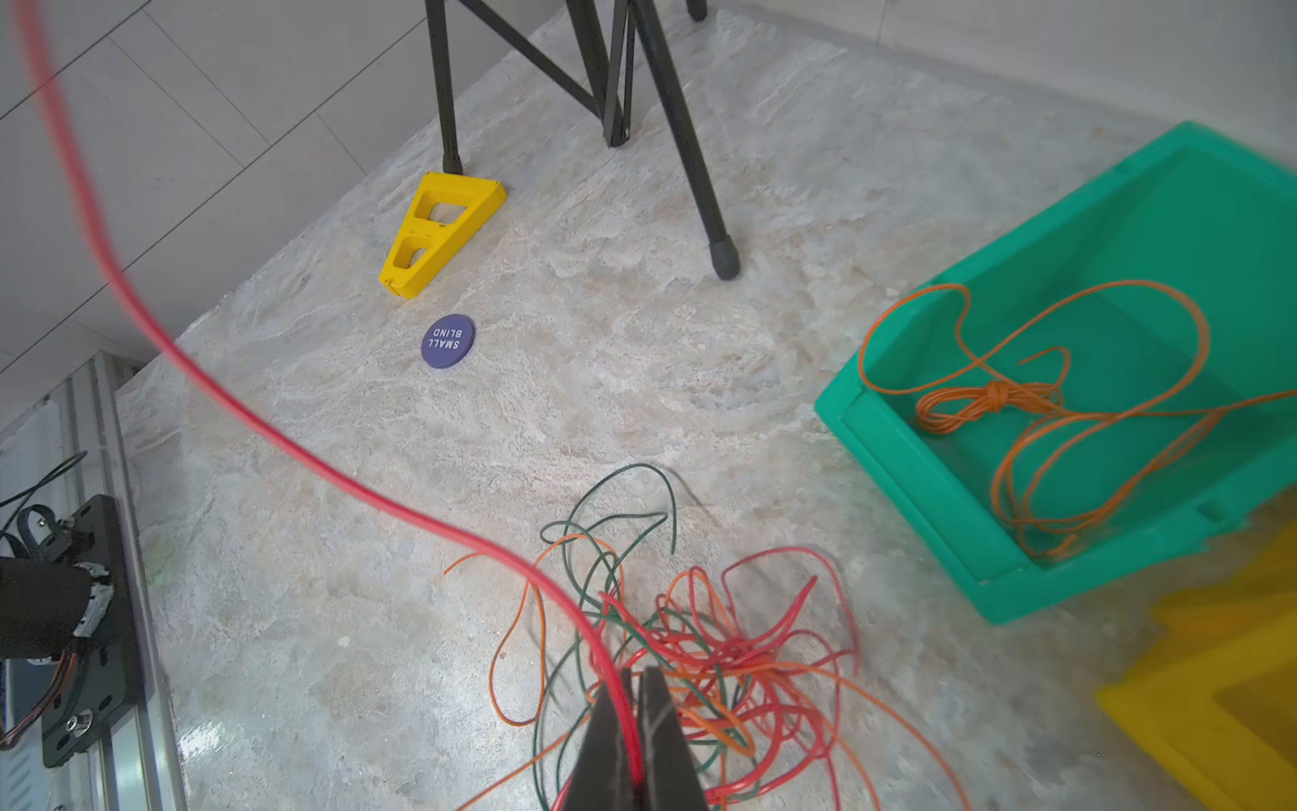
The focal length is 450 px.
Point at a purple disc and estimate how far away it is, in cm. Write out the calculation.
Position in the image: (448, 339)
Opposite edges: (427, 362), (469, 319)
Size in pixels = √((469 − 427)² + (362 − 319)²) = 60 px
True size ≈ 4.9 cm
Distance = focal length × true size / size in pixels = 450 × 4.9 / 60 = 36.8 cm
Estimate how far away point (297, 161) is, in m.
0.546
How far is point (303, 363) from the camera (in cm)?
43.1
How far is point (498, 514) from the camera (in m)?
0.313
